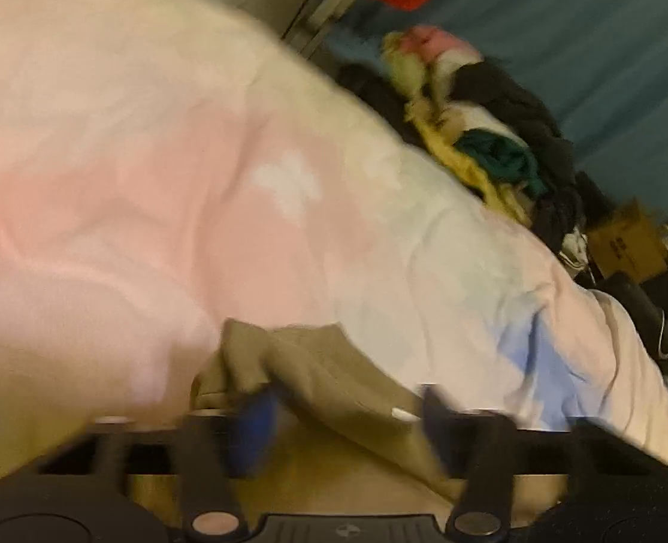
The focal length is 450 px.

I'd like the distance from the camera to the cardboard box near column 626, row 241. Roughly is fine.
1.46 m.

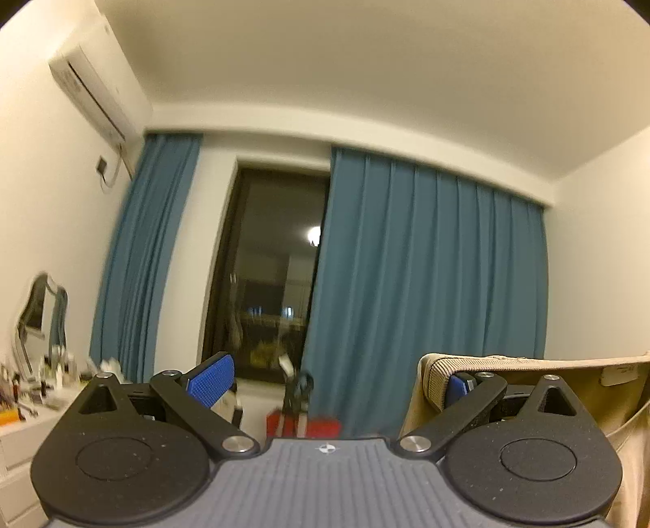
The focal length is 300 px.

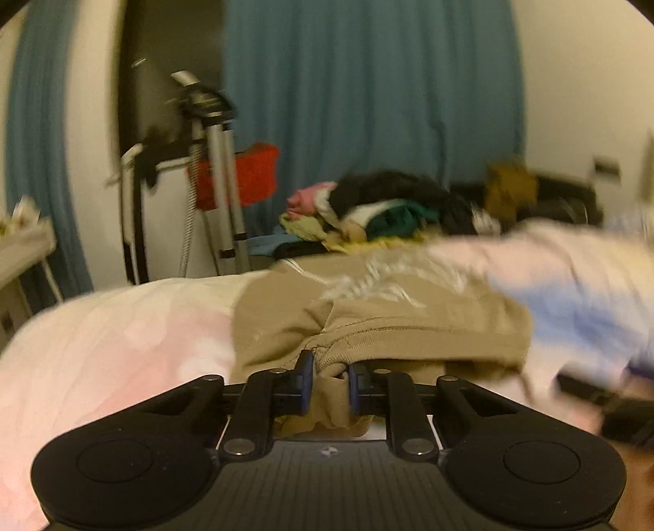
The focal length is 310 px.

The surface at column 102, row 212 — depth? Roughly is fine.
1.30 m.

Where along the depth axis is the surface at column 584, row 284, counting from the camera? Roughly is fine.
0.34 m.

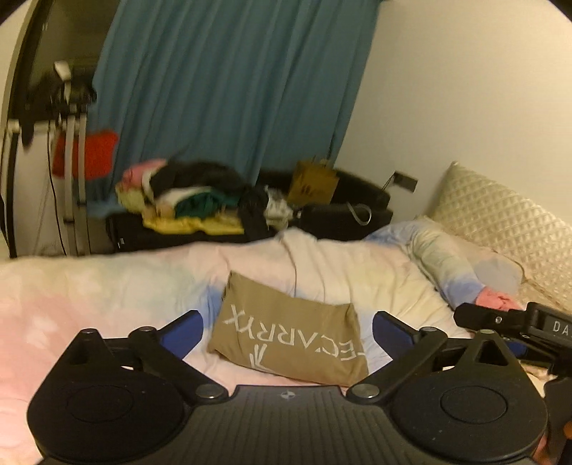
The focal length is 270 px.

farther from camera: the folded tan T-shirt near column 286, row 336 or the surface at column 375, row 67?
The surface at column 375, row 67.

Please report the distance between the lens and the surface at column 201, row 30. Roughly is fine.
1.07 m.

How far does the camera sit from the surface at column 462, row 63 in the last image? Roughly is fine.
1.09 m.

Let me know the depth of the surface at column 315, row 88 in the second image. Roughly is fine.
1.62 m.

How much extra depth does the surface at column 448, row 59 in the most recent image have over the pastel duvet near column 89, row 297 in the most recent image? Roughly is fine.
0.75 m.

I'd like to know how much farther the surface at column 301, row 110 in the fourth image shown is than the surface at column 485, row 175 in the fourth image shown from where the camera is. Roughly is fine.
0.51 m.

